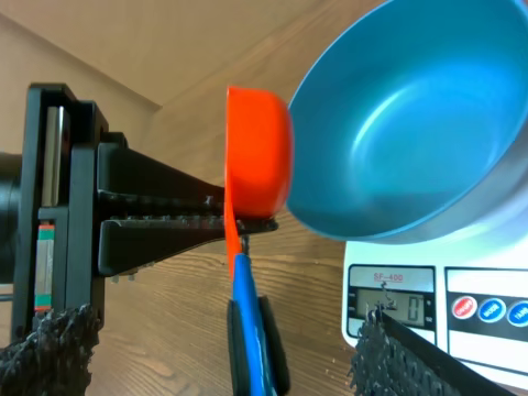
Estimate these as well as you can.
The orange scoop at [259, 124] sits 8 cm from the gripper's fingertips.
The gripper is lined up with the blue bowl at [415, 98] once it moves 14 cm right and 3 cm up.
For alignment with the display, the direction of travel is right.
The forward offset of the display from the gripper's fingertips along the tool axis is 12 cm.
The lateral move that lines the hand up with the white scale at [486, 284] is 15 cm right.
